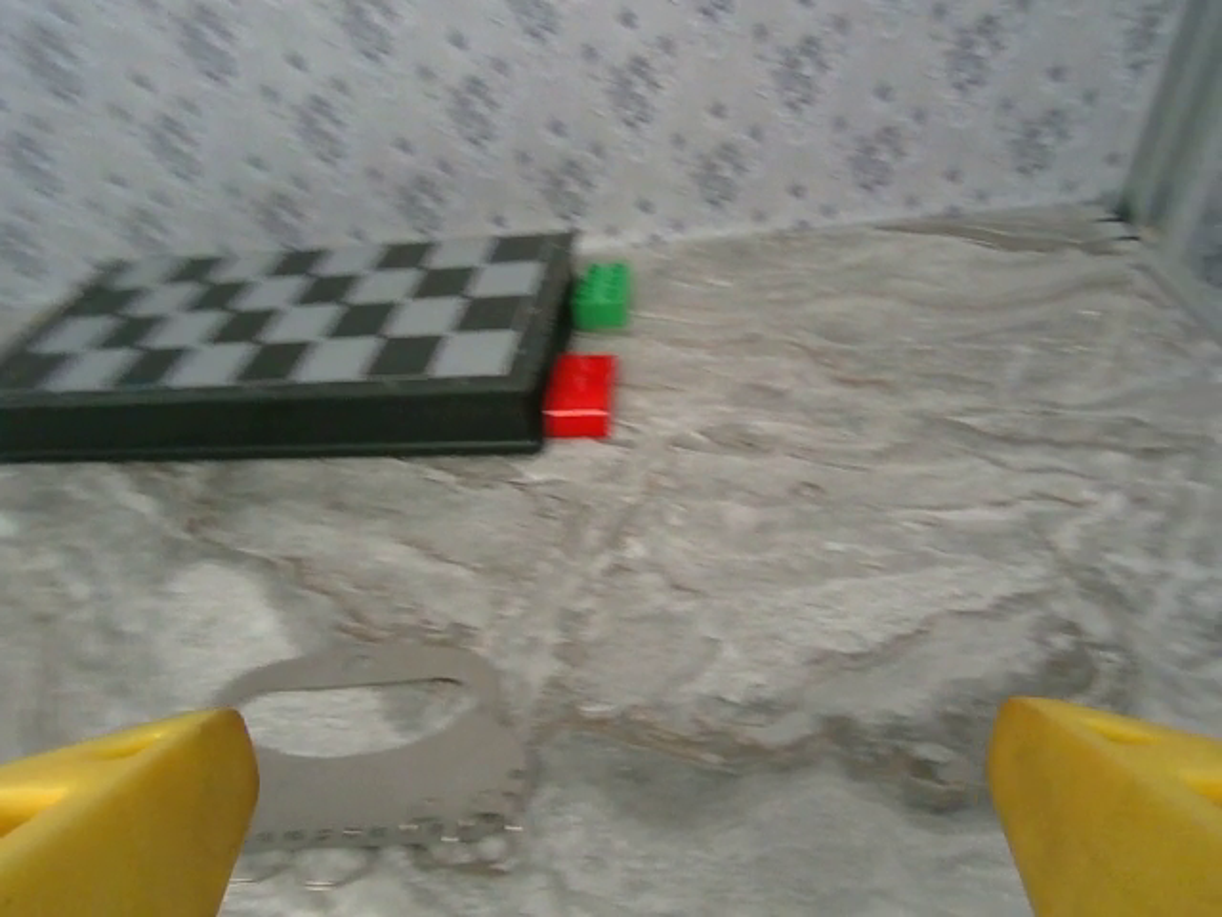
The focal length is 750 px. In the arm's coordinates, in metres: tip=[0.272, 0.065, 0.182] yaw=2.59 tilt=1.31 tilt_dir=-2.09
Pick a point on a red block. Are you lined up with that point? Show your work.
Red block: pixel (583, 377)
Going straight down, the gripper lands: below the image
Offset right in the image ≈ -0.035 m
Offset up in the image ≈ 0.294 m
Image right, in the arm's axes = (cos(yaw), sin(yaw)) = (cos(2.59), sin(2.59)) = (-0.852, 0.524)
Image up, in the arm's axes = (-sin(yaw), cos(yaw)) = (-0.524, -0.852)
Move = offset right × image right + offset up × image up = -0.035 × (-0.852, 0.524) + 0.294 × (-0.524, -0.852) = (-0.124, -0.269) m
New position = tip + move = (0.272, 0.065) + (-0.124, -0.269) = (0.148, -0.204) m
Length of the move = √((-0.124)² + (-0.269)²) = 0.296 m
Lined up (within 0.02 m)? 0.296 ≥ 0.02, so no
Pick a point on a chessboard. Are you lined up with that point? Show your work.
Chessboard: pixel (409, 348)
Going straight down, the gripper lands: below the image
Offset right in the image ≈ -0.130 m
Offset up in the image ≈ 0.309 m
Image right, in the arm's axes = (cos(yaw), sin(yaw)) = (cos(2.59), sin(2.59)) = (-0.852, 0.524)
Image up, in the arm's axes = (-sin(yaw), cos(yaw)) = (-0.524, -0.852)
Move = offset right × image right + offset up × image up = -0.130 × (-0.852, 0.524) + 0.309 × (-0.524, -0.852) = (-0.051, -0.331) m
New position = tip + move = (0.272, 0.065) + (-0.051, -0.331) = (0.221, -0.266) m
Length of the move = √((-0.051)² + (-0.331)²) = 0.335 m
Lined up (within 0.02 m)? 0.335 ≥ 0.02, so no
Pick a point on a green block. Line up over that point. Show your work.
Green block: pixel (604, 291)
Going straight down, the gripper lands: below the image
Offset right in the image ≈ -0.023 m
Offset up in the image ≈ 0.384 m
Image right, in the arm's axes = (cos(yaw), sin(yaw)) = (cos(2.59), sin(2.59)) = (-0.852, 0.524)
Image up, in the arm's axes = (-sin(yaw), cos(yaw)) = (-0.524, -0.852)
Move = offset right × image right + offset up × image up = -0.023 × (-0.852, 0.524) + 0.384 × (-0.524, -0.852) = (-0.182, -0.339) m
New position = tip + move = (0.272, 0.065) + (-0.182, -0.339) = (0.090, -0.274) m
Length of the move = √((-0.182)² + (-0.339)²) = 0.385 m
Lined up before the move (within 0.02 m)? 0.385 ≥ 0.02, so no
